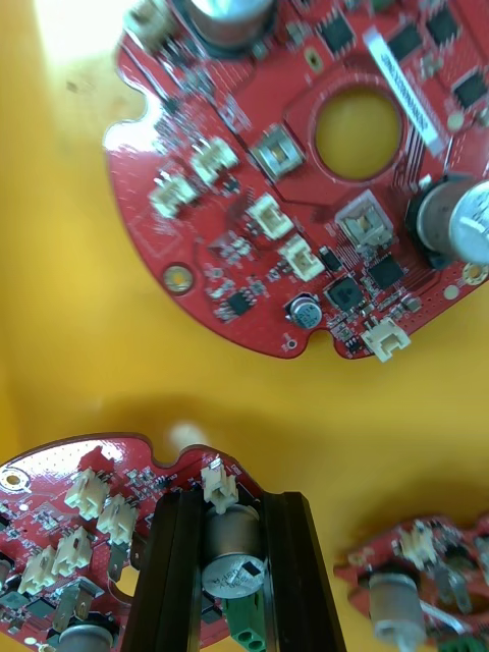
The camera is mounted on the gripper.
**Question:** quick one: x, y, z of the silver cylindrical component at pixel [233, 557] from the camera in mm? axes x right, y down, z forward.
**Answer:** (0, 53, 88)

